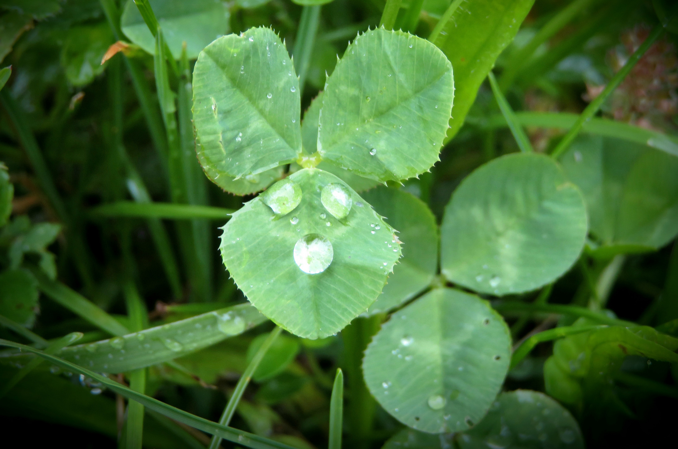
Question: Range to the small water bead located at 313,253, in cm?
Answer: 5.7 cm

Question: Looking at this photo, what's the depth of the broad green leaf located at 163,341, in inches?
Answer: 2.6 in

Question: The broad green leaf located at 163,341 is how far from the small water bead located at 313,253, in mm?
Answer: 22 mm

